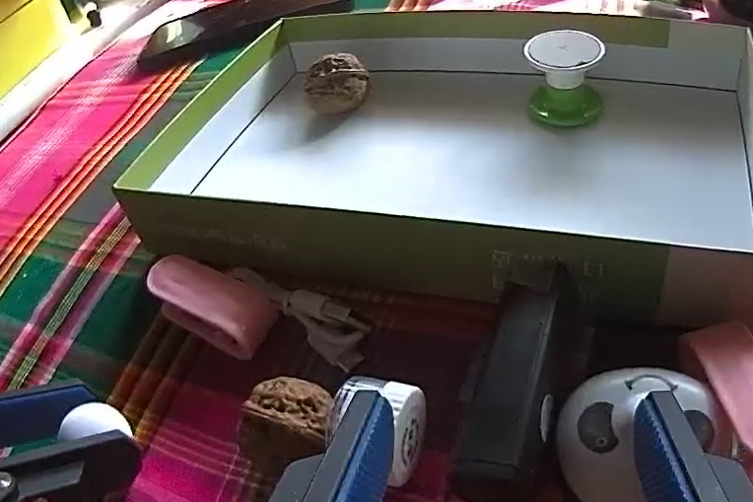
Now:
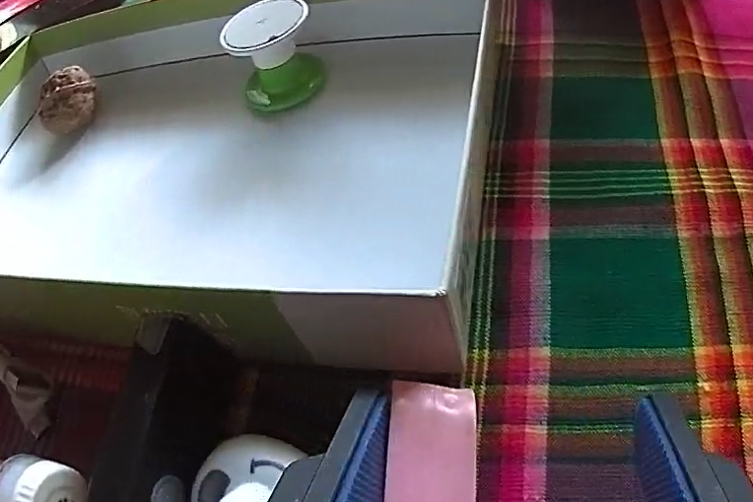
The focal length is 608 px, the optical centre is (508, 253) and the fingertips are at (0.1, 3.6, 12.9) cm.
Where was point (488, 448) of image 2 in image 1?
out of view
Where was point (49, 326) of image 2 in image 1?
[350, 273]
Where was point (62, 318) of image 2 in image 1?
[384, 264]
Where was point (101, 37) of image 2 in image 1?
[359, 35]
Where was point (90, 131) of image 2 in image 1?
[356, 116]
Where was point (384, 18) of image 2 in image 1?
[651, 65]
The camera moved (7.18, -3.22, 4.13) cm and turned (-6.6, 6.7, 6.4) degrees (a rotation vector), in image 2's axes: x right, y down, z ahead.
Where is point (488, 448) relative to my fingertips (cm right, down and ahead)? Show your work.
Same point in image 1: out of view, so can't triangulate
Depth by eye: about 13.5 cm
Right of the camera: about -0.4 cm
Down from the camera: about 4.5 cm
From the fingertips = (right, down, depth) - fingertips = (-0.4, 4.5, 13.5) - (0.1, 3.6, 12.9) = (-0.5, 0.9, 0.6) cm
Between the fingers? yes
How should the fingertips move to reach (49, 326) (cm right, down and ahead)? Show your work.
Same point in image 1: (350, 273)
Lens distortion: too large to triangulate
Depth by eye: about 14.4 cm
Right of the camera: about -13.8 cm
Down from the camera: about 2.2 cm
From the fingertips = (right, down, depth) - fingertips = (-13.8, 2.2, 14.4) - (0.1, 3.6, 12.9) = (-13.9, -1.4, 1.5) cm
Between the fingers? no
